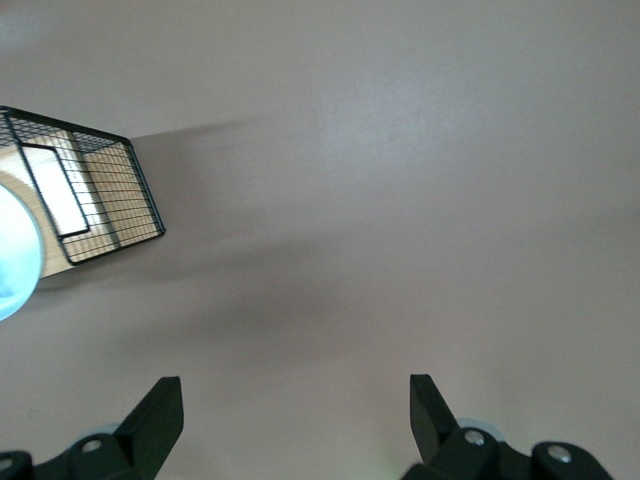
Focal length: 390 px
The spot at (319, 309) — depth?
Around 64.1 centimetres
What's the z-distance of the spot at (136, 357) from the camera?
Around 65.0 centimetres
does the spot at (574, 459) sit closer to the lens than the spot at (297, 338) does
(Y/N)
Y
Tell me the distance from the viewpoint to the spot at (13, 344).
Around 64.3 centimetres
What distance is the spot at (319, 159) from the camera at?
Around 60.3 centimetres
